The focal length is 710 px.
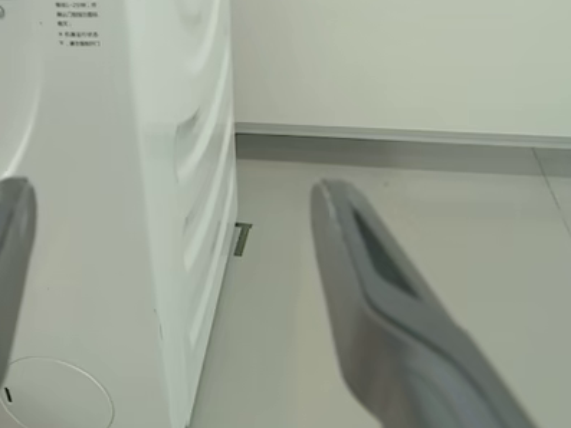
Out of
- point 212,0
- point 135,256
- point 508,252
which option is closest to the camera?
point 135,256

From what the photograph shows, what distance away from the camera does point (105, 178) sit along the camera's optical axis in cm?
49.4

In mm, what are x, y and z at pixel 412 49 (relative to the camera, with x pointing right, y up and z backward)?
(175, 240, -1068)

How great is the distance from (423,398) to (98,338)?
53.2 cm

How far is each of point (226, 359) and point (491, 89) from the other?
0.58 meters

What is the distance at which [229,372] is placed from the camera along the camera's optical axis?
31.05 inches

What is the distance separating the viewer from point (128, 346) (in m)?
0.58

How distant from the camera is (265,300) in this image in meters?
0.90

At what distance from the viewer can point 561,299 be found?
0.93 m

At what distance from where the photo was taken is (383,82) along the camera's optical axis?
109.6 cm

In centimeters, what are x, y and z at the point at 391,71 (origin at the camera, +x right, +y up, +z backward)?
(14.9, 21.3, -108.6)

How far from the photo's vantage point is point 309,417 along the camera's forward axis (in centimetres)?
74.1

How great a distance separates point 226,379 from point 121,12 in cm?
46.4

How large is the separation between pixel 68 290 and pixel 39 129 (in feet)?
0.47

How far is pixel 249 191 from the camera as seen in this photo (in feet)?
3.71

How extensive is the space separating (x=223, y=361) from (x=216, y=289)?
102 millimetres

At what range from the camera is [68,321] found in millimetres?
569

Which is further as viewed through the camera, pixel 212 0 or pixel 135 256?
pixel 212 0

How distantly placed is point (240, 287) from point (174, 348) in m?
0.30

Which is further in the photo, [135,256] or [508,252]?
[508,252]

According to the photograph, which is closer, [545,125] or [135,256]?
[135,256]

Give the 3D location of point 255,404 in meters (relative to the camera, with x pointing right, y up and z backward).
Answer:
(-0.036, -0.199, -0.750)

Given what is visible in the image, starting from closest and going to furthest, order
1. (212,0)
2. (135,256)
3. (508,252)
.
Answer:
(135,256) → (212,0) → (508,252)
